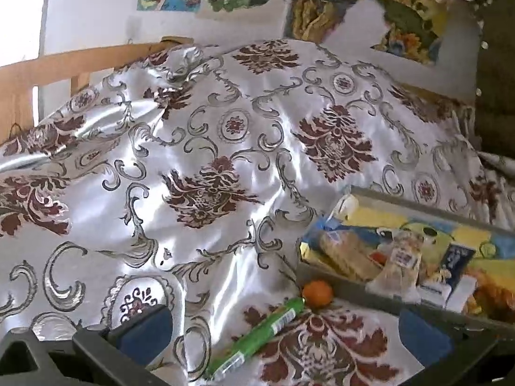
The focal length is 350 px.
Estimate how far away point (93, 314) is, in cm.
26.3
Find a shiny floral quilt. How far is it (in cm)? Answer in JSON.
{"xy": [188, 162], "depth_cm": 59.5}
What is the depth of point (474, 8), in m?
0.83
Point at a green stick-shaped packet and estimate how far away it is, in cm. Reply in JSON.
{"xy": [256, 343], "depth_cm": 30.8}
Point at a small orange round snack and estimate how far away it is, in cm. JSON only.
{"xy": [318, 292], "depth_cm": 39.0}
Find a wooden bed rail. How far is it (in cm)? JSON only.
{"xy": [0, 87], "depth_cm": 38.7}
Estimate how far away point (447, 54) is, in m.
1.03
